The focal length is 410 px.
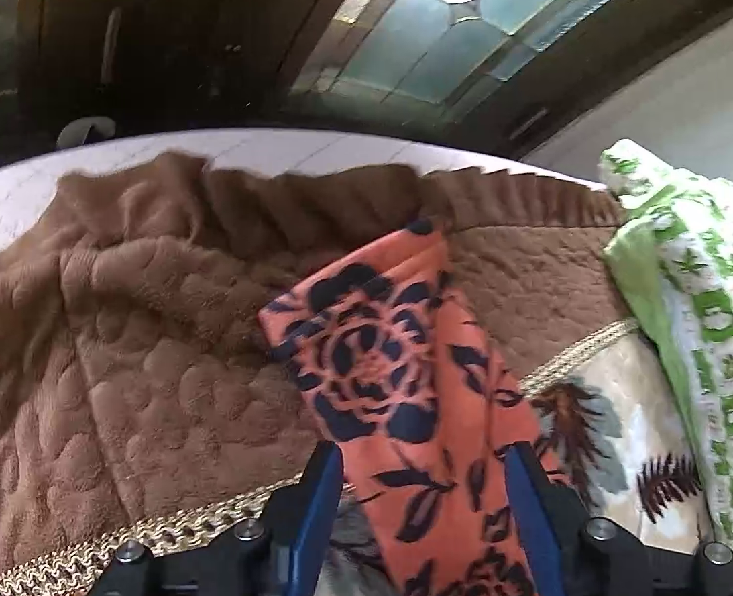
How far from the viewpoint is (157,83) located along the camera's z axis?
0.442m

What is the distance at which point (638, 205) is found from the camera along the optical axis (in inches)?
12.72

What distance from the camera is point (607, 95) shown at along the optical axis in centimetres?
69.0

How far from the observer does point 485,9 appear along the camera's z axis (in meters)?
0.486

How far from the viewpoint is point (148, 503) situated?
106mm

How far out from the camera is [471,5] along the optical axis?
47.8cm

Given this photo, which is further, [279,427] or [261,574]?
[279,427]

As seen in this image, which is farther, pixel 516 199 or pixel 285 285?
pixel 516 199

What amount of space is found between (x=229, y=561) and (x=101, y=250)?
10.9 cm

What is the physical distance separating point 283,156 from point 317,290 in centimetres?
9.6

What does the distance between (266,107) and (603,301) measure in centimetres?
53.2

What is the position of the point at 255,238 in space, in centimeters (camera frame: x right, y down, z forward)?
(-4.3, -2.3, 15.3)

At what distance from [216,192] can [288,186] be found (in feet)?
0.101

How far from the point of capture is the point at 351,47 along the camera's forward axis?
0.519m

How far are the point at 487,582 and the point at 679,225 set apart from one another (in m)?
0.291

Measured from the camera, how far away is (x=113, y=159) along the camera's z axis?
5.89 inches

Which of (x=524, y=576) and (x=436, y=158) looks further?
(x=436, y=158)

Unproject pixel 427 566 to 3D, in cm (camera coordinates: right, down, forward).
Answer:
(2.1, 10.4, 13.5)

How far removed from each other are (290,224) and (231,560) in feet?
0.420

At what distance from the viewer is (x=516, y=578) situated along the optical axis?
15.0cm

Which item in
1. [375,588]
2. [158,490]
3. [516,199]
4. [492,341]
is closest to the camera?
[158,490]

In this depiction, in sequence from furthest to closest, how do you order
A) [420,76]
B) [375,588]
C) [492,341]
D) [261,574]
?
[420,76] > [492,341] > [375,588] > [261,574]

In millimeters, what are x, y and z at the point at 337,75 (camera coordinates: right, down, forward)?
(-53, -340, 565)
